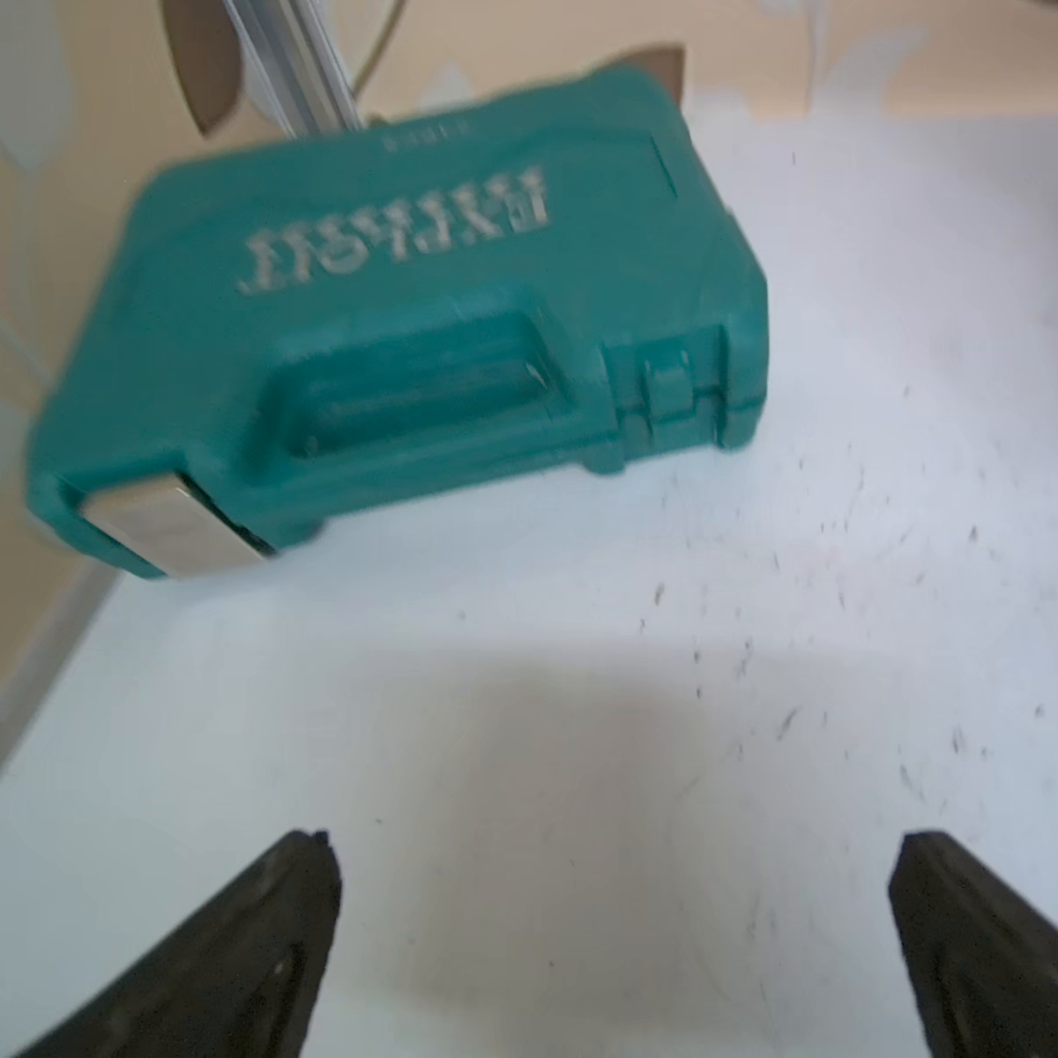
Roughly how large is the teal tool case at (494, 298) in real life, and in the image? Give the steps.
Real size: about 23.2 cm
Opposite edges: (50, 398), (746, 242)
Apparent size = sqrt((746 - 50)^2 + (398 - 242)^2) = 713 px
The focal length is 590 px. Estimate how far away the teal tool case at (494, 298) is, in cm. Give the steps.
Distance = focal length * real size / apparent size = 590 * 23.2 / 713 = 19.2 cm
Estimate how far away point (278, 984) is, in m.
0.082
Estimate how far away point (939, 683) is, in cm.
17.6
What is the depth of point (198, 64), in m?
0.322
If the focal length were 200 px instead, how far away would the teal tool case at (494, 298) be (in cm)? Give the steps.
Distance = focal length * real size / apparent size = 200 * 23.2 / 713 = 6.5 cm
